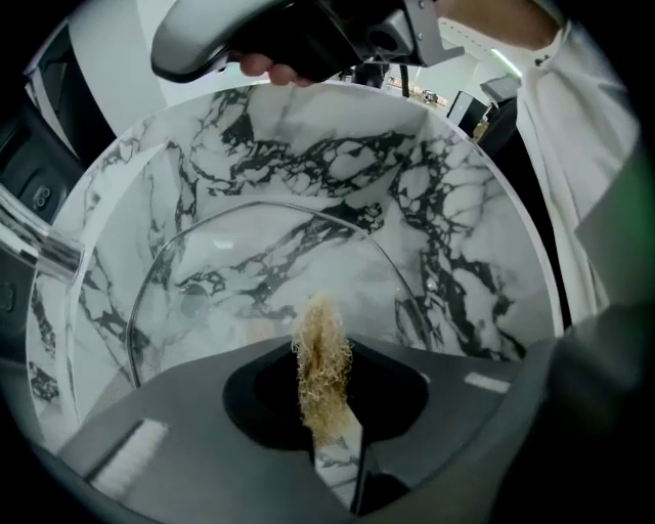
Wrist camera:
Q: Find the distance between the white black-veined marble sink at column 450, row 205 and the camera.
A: 10.2 centimetres
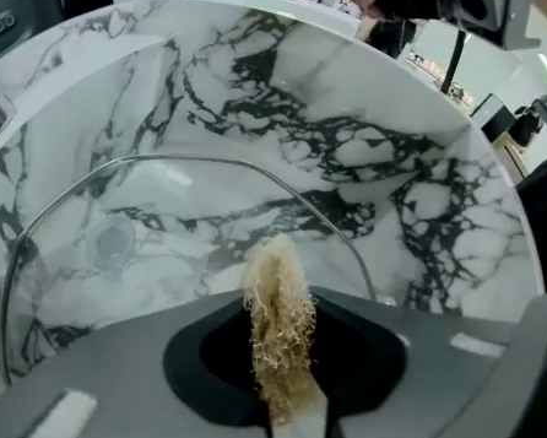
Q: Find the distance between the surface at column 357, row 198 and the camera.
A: 24.2 centimetres
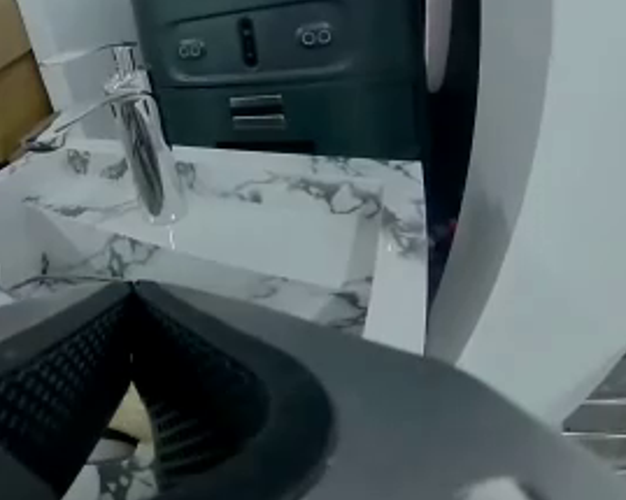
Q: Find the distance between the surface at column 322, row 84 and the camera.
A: 57.2 centimetres
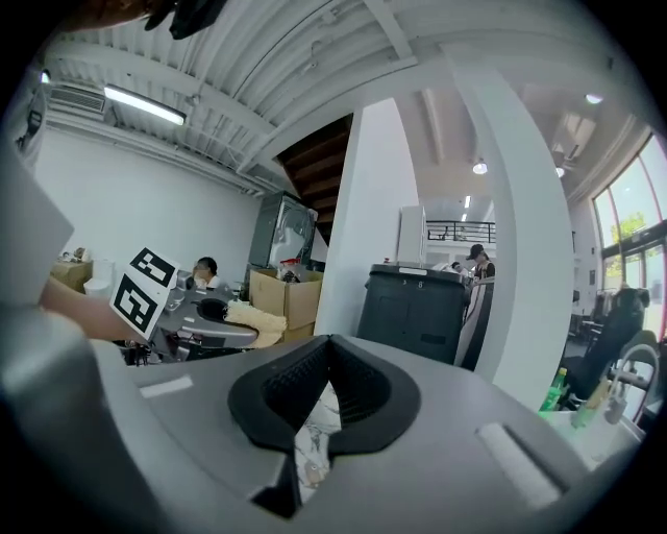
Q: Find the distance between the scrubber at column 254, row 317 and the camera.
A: 20.0 centimetres
